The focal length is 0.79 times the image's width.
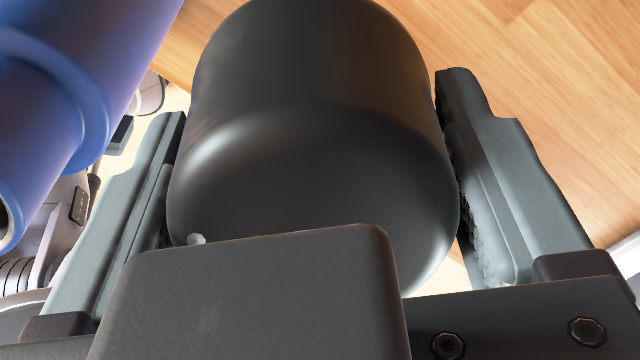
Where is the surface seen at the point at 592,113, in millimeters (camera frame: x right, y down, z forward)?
(240, -58, 446)

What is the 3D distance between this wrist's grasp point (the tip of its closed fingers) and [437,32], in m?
0.276

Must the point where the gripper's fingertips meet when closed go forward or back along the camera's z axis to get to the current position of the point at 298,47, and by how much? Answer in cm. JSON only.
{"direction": "back", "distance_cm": 4.2}

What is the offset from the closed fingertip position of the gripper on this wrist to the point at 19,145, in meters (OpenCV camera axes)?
(-0.101, 0.004, 0.016)

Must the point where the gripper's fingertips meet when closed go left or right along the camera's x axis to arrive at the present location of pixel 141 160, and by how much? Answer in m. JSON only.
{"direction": "left", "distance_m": 0.045}

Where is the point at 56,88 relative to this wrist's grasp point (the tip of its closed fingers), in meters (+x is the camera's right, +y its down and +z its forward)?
(-0.103, -0.021, 0.044)

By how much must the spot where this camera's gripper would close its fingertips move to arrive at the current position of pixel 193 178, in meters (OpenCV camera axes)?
(-0.024, 0.015, -0.053)

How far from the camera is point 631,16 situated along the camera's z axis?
0.391 metres

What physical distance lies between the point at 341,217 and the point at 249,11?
0.217ft

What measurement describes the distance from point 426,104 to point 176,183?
0.199ft

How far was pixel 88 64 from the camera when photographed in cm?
20.8

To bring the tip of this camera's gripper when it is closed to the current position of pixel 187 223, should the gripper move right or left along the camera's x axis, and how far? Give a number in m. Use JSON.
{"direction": "left", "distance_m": 0.027}

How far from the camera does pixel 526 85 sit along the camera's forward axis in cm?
42.8

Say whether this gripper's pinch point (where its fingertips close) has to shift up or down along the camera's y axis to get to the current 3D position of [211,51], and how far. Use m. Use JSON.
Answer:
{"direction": "up", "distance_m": 0.020}

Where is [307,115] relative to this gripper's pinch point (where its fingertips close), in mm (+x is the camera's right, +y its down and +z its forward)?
(-1, 3, -60)

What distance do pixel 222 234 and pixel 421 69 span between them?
2.88 inches

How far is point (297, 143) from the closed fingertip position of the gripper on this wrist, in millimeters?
60

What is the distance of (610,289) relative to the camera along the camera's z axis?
0.069m

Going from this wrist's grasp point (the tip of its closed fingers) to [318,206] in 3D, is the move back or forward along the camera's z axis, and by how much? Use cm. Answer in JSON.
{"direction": "back", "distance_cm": 5.0}

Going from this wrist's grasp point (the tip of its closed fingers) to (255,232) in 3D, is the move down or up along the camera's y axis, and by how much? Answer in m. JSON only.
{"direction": "down", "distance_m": 0.027}
